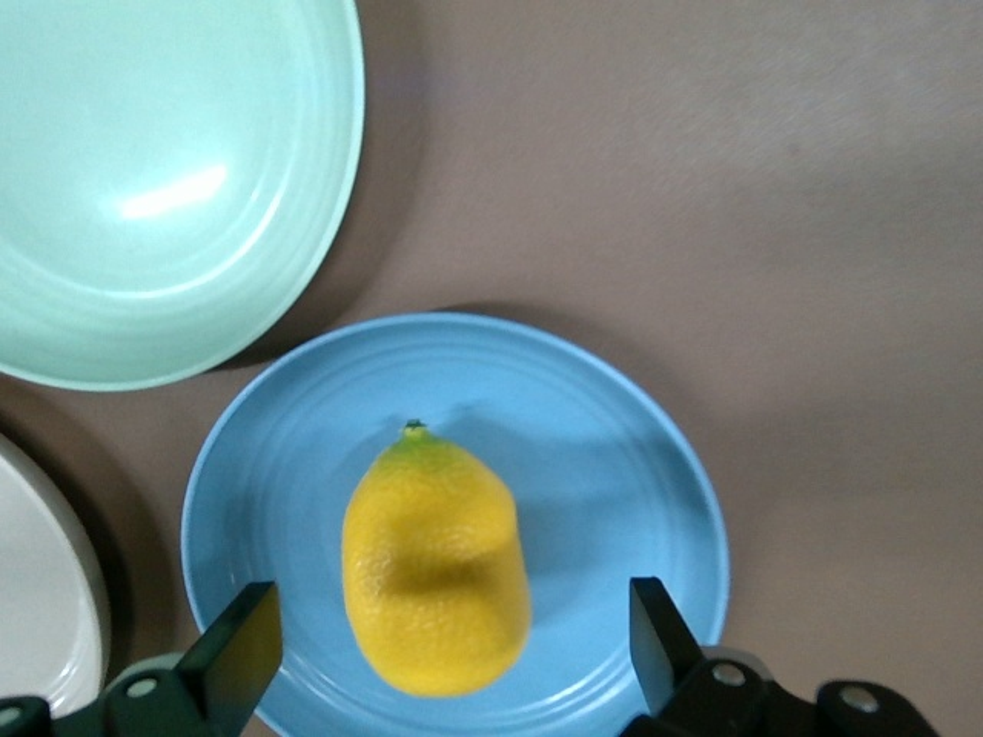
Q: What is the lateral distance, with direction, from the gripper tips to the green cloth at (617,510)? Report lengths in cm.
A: No green cloth visible
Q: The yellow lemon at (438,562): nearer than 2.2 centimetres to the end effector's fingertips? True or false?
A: True
